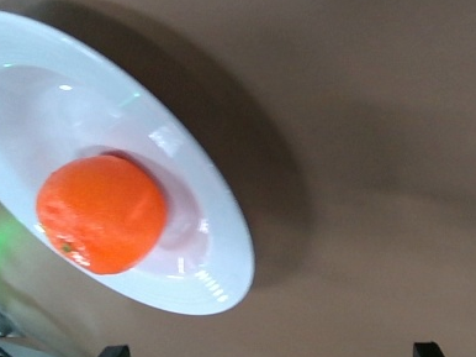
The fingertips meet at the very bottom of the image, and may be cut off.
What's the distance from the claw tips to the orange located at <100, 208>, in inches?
6

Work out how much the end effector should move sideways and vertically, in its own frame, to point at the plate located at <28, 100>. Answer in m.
left by 0.15 and up by 0.09

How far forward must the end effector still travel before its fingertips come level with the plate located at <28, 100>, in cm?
13

